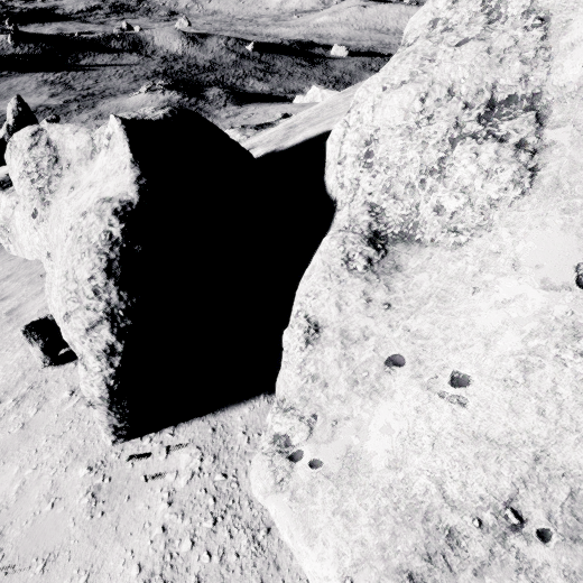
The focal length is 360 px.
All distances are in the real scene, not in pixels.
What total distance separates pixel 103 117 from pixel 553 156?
175ft

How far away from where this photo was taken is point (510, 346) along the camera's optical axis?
152 centimetres

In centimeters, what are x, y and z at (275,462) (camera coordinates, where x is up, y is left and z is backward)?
(-84, 8, -171)

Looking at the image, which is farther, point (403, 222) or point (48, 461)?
point (48, 461)

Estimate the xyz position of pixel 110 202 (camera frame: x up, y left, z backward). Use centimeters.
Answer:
(56, 115, -236)

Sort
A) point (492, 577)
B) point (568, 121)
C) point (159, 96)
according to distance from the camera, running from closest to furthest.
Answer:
point (492, 577), point (568, 121), point (159, 96)

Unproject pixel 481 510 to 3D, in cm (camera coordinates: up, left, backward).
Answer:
(-80, -70, -125)

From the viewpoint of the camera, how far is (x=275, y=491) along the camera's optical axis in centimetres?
162

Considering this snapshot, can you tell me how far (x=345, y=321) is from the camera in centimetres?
200

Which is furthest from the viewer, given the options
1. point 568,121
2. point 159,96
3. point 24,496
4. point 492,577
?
point 159,96

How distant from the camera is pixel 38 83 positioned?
226 feet

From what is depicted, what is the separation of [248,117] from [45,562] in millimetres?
40216

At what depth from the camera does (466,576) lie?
1.15 meters

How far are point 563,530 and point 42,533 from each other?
9.70ft

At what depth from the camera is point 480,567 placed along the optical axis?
116 cm

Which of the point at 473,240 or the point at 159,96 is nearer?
the point at 473,240

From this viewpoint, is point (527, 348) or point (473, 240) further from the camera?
point (473, 240)

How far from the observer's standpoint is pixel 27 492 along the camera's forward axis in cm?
271

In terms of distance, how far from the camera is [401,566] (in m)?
1.20

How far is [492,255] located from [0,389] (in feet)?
18.2

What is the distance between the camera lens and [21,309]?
7311 millimetres

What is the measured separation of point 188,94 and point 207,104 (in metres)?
5.76

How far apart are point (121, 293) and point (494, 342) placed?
204cm
